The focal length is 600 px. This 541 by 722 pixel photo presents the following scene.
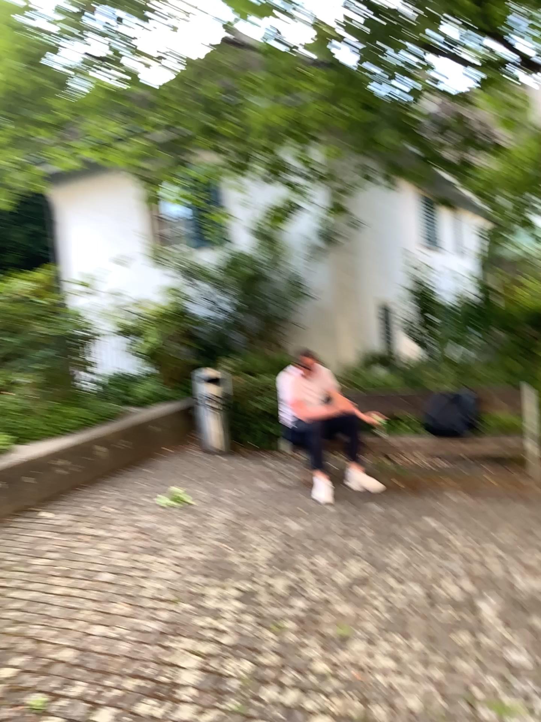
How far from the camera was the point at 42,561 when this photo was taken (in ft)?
11.3

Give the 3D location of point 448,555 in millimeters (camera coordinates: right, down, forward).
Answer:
(924, 1046, 3096)

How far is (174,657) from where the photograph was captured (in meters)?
2.38

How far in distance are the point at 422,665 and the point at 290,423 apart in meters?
2.64

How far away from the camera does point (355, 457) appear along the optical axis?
190 inches

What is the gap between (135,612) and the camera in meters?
2.77

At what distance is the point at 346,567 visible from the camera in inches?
121

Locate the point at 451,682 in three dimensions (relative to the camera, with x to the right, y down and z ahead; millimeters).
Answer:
(630, 1142, 2078)

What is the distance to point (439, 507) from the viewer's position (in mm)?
3787

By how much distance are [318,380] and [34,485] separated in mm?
2410

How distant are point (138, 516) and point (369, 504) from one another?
1566mm

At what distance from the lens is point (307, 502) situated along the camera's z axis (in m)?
4.13

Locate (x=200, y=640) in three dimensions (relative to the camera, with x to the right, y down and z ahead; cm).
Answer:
(-29, 119, 249)

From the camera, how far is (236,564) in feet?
10.5

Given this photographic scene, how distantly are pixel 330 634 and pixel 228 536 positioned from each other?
1280mm

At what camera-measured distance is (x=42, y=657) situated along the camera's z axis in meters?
2.46
